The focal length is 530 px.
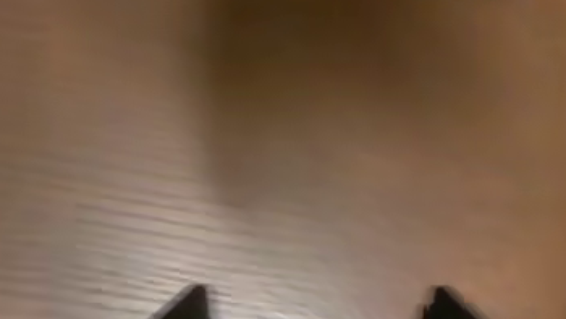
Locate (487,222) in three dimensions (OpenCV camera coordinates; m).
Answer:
(0.072, 0.022, 0.181)

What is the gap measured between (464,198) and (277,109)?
0.072 meters

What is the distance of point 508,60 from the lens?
0.174m

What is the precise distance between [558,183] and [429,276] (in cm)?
5.6

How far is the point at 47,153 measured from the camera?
0.564 ft

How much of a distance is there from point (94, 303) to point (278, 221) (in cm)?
6.6

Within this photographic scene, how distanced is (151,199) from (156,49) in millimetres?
49

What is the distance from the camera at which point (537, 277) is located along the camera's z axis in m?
0.184

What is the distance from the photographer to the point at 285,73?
0.172 m

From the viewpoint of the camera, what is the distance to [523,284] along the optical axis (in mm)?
184

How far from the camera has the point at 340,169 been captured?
17.6 cm

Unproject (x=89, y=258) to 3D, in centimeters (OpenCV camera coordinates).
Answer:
(-6.3, 3.2, 17.7)

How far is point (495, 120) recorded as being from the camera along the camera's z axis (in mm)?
176

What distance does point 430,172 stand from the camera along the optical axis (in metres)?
0.178

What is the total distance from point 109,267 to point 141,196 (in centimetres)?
2.6

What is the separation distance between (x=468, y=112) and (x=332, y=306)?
0.081 m

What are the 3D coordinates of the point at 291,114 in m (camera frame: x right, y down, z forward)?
(0.003, -0.015, 0.173)

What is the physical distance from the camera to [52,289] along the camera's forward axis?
0.582ft
